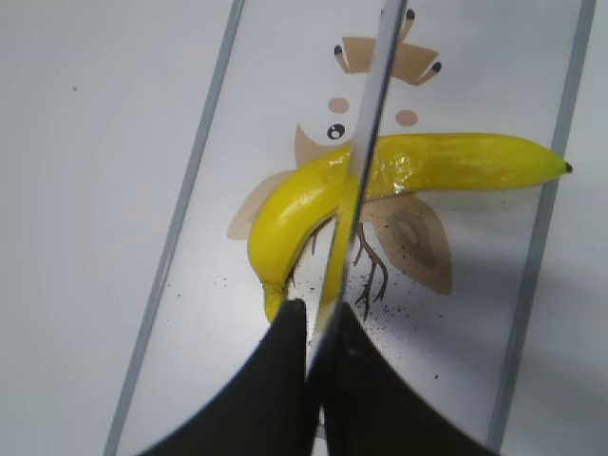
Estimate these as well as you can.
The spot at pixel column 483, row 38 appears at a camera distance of 0.286 m.
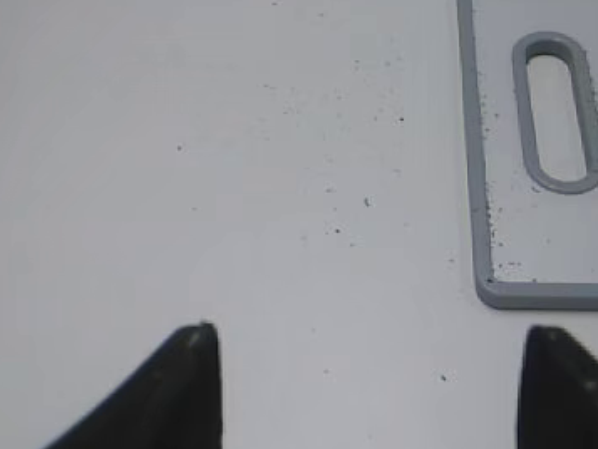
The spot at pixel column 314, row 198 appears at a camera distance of 0.410 m.
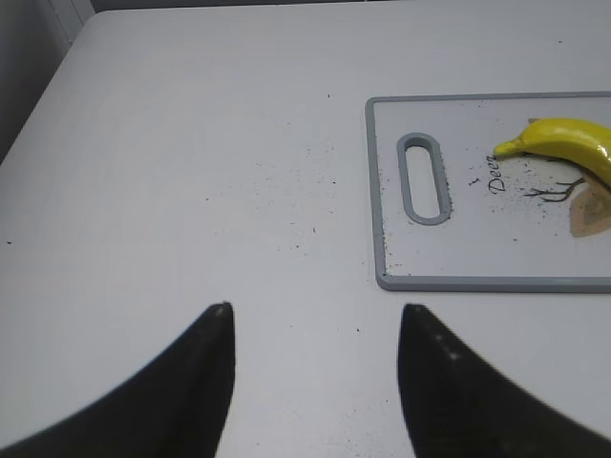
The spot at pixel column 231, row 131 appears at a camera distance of 0.490 m.
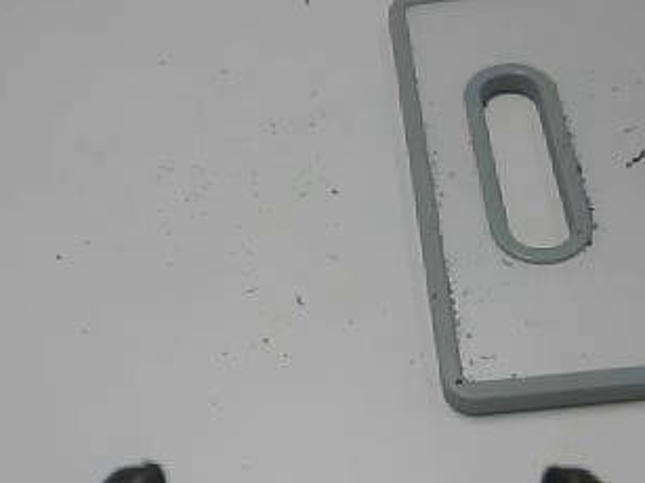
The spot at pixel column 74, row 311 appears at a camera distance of 0.413 m.
